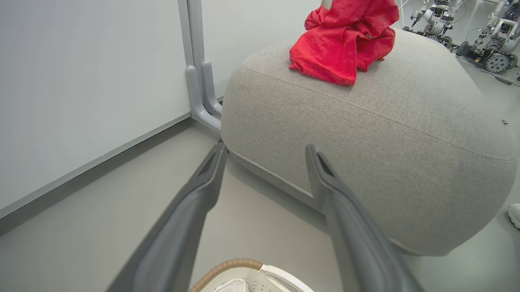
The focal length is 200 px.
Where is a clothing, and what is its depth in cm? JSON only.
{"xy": [343, 44], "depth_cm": 35.3}
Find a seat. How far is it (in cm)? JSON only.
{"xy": [365, 154], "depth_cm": 32.2}
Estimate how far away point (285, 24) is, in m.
0.984
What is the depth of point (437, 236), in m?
0.322
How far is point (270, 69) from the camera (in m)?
0.398
